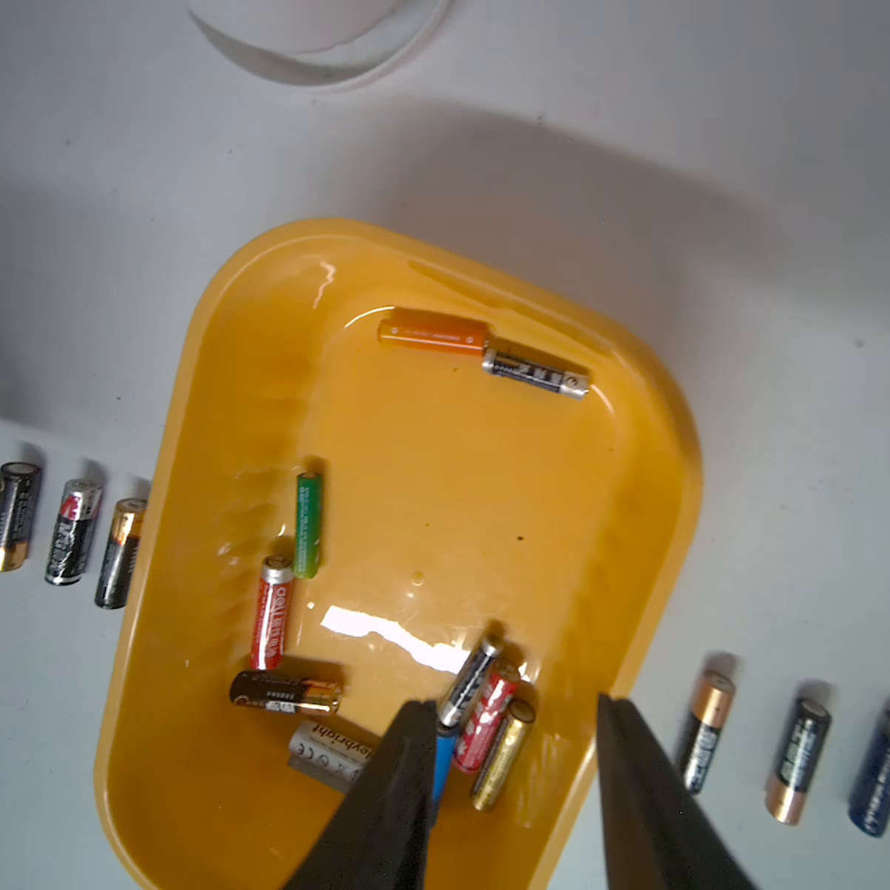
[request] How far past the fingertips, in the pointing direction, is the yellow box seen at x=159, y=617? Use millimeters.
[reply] The yellow box seen at x=159, y=617: 68 mm.
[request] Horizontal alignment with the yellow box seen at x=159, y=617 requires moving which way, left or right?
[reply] From what I can see, left.
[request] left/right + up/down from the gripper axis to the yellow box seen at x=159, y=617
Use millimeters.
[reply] It's 124 mm to the left and 42 mm down.
